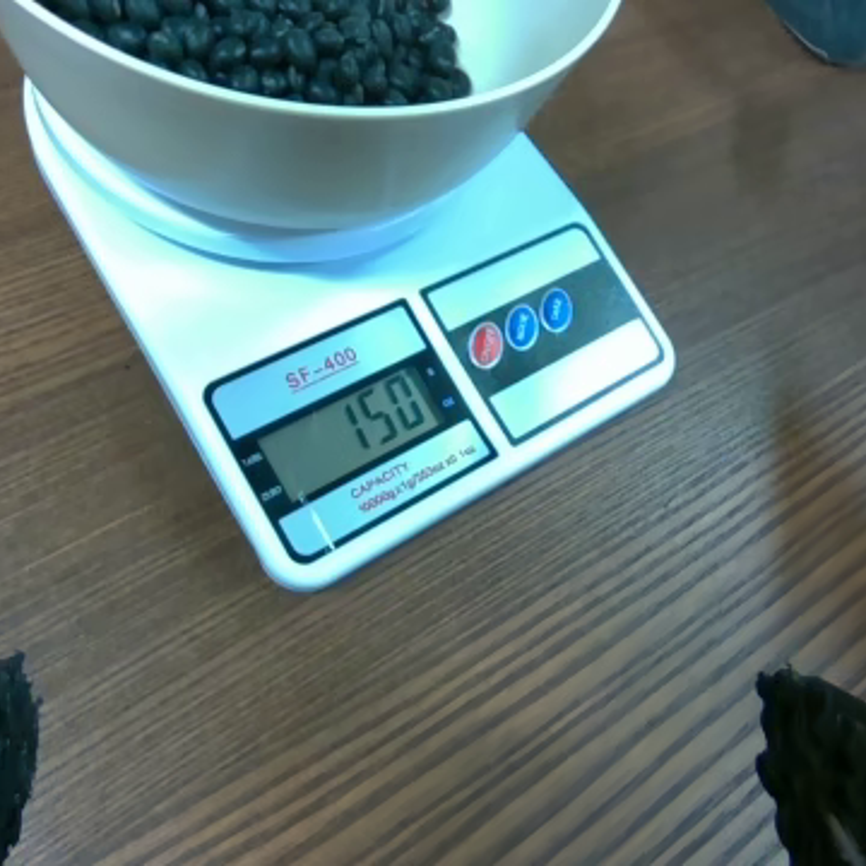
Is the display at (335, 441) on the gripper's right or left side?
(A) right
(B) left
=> B
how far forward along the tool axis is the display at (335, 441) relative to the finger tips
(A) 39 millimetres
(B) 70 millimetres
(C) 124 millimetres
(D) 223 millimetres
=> C
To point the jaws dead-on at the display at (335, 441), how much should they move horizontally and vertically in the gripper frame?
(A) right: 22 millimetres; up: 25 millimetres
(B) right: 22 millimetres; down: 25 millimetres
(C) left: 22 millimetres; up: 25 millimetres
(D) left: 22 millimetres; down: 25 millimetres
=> D
